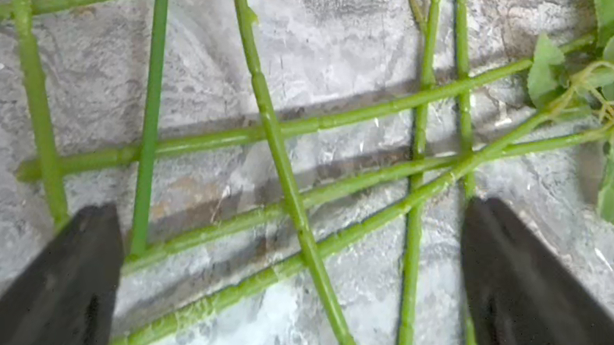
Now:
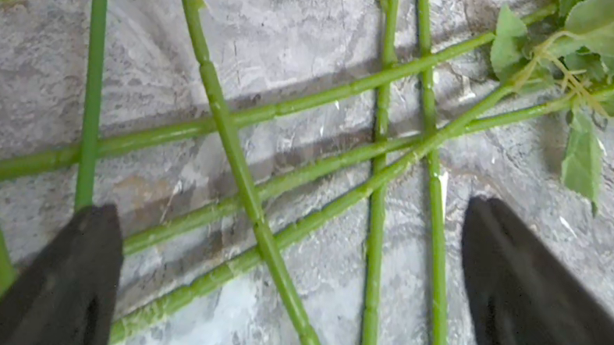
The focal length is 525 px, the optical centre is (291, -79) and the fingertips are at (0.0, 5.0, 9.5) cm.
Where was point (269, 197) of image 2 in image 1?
[312, 206]
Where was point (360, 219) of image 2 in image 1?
[397, 235]
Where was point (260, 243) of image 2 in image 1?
[304, 250]
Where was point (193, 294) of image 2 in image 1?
[239, 294]
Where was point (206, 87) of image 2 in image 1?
[257, 97]
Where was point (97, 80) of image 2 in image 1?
[156, 85]
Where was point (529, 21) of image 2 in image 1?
[566, 50]
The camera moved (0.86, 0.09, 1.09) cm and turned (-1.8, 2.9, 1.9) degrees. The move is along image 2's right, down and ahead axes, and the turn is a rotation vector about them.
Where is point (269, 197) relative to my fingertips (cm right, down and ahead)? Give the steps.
In image 1: (312, 206)
Lens distortion: small
With the camera's turn undone = (312, 206) rotated by (1.8, -2.9, -1.9) degrees = (294, 184)
Shift in x = 294 - 269 = 25 px
Pixels from centre = 294 - 291 = 3 px
Depth = (focal length * move right - pixels from centre * move ahead) / shift = (525 * 0.86 - 3 * 1.09) / 25 = (451.5 - 3.27) / 25 = 448.23 / 25 = 17.9 cm
Right of the camera ≈ -0.7 cm
Down from the camera ≈ 8.8 cm
From the fingertips = (right, down, depth) - fingertips = (-0.7, 8.8, 17.9) - (0.0, 5.0, 9.5) = (-0.7, 3.8, 8.4) cm
If I closed now, would that point be between the fingertips? no
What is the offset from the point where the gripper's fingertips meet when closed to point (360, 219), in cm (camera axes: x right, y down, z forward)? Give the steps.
In image 1: (397, 235)
Lens distortion: small
With the camera's turn undone = (397, 235) rotated by (1.8, -2.9, -1.9) degrees = (378, 207)
Shift in x = 378 - 360 = 18 px
Pixels from centre = 378 - 291 = 87 px
Depth = (focal length * move right - pixels from centre * move ahead) / shift = (525 * 0.86 - 87 * 1.09) / 18 = (451.5 - 94.83) / 18 = 356.67 / 18 = 19.8 cm
Right of the camera ≈ 2.6 cm
Down from the camera ≈ 10.5 cm
From the fingertips = (right, down, depth) - fingertips = (2.6, 10.5, 19.8) - (0.0, 5.0, 9.5) = (2.6, 5.5, 10.3) cm
If I closed now, would that point be between the fingertips? no
